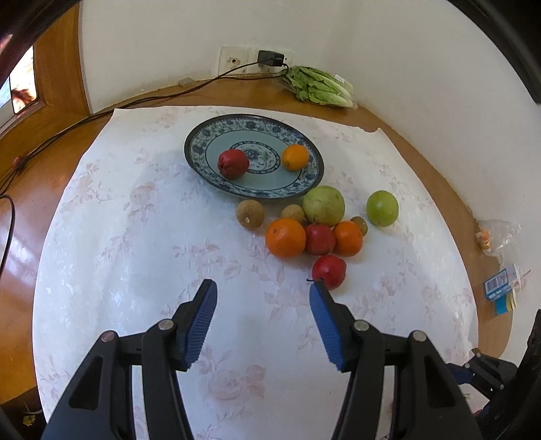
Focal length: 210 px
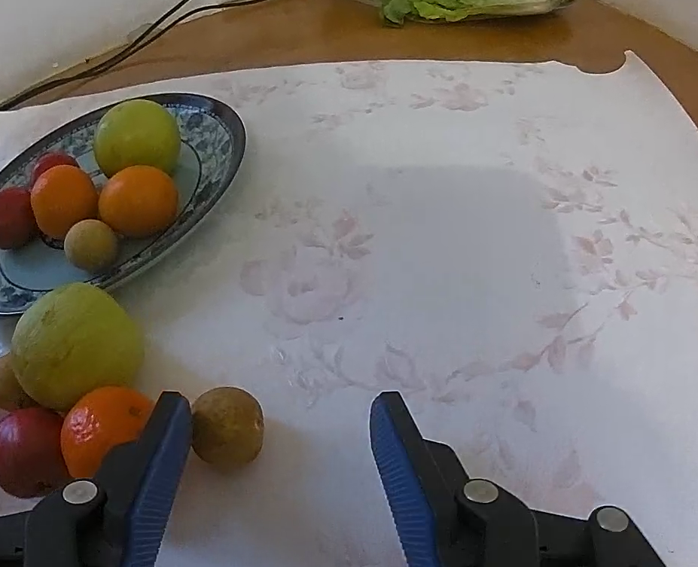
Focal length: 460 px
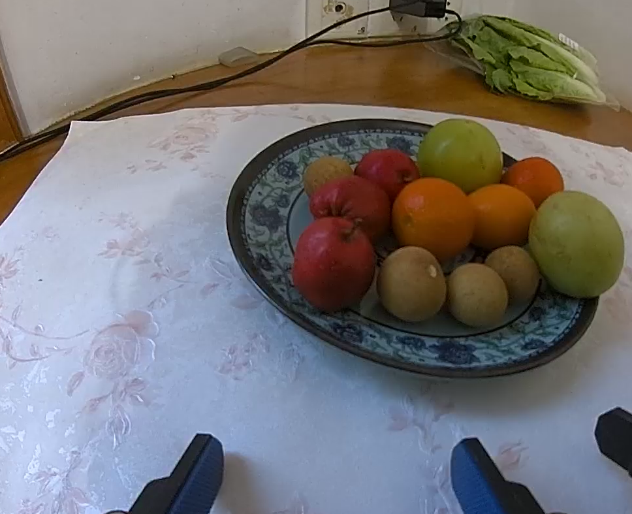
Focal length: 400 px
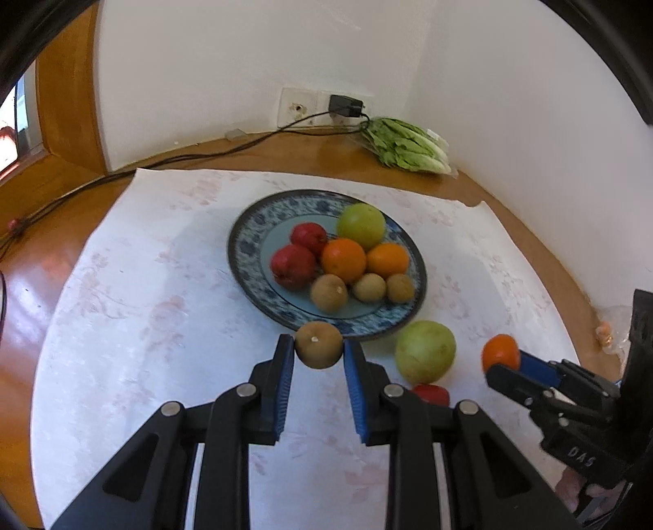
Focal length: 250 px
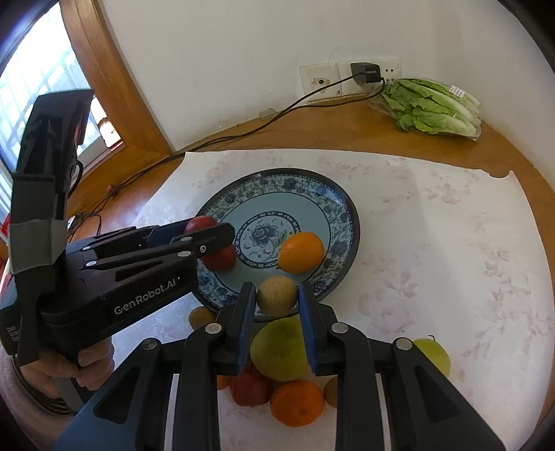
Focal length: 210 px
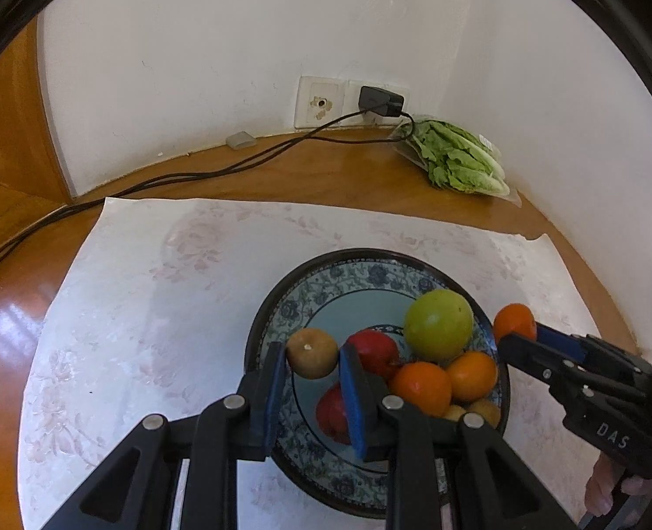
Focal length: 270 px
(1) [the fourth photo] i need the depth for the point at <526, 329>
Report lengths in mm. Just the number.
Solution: 219
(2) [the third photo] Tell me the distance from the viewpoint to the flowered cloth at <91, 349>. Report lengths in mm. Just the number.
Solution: 141
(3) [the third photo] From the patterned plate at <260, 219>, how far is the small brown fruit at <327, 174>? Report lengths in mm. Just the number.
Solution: 35
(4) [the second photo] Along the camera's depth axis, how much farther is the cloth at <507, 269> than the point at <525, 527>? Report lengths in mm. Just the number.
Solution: 100
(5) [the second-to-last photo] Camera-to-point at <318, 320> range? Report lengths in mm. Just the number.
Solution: 83
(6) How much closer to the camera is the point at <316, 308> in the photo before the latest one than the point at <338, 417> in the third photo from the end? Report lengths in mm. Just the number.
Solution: 50
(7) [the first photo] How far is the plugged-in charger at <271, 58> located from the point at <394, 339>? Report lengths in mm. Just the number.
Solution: 579
